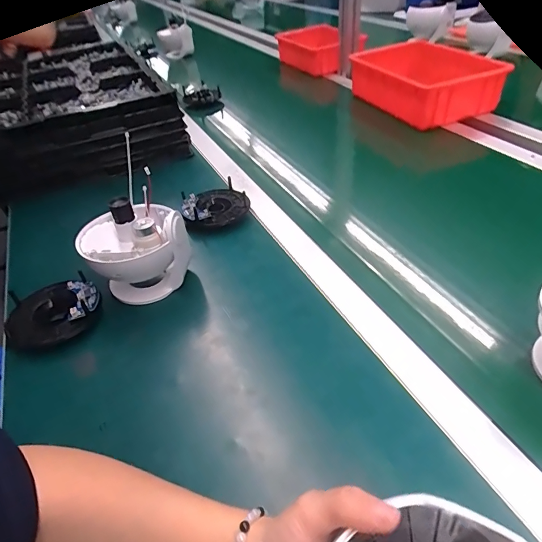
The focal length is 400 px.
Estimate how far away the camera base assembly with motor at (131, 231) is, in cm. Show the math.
Edges: (125, 132), (143, 304)
True span ≈ 21.0 cm
Span in pixels = √((143 - 125)² + (304 - 132)²) = 173 px
Distance = focal length × true span / span in pixels = 400 × 21.0 / 173 = 48.6 cm
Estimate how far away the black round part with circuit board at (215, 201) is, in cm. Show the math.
Edges: (182, 216), (247, 195)
True span ≈ 10.3 cm
Span in pixels = √((247 - 182)² + (216 - 195)²) = 68 px
Distance = focal length × true span / span in pixels = 400 × 10.3 / 68 = 60.6 cm
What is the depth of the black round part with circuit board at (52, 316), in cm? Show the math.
Edges: (4, 327), (101, 299)
True span ≈ 11.7 cm
Span in pixels = √((101 - 4)² + (327 - 299)²) = 101 px
Distance = focal length × true span / span in pixels = 400 × 11.7 / 101 = 46.3 cm
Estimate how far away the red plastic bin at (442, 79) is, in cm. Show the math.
Edges: (350, 60), (501, 97)
True span ≈ 33.3 cm
Span in pixels = √((501 - 350)² + (97 - 60)²) = 155 px
Distance = focal length × true span / span in pixels = 400 × 33.3 / 155 = 85.9 cm
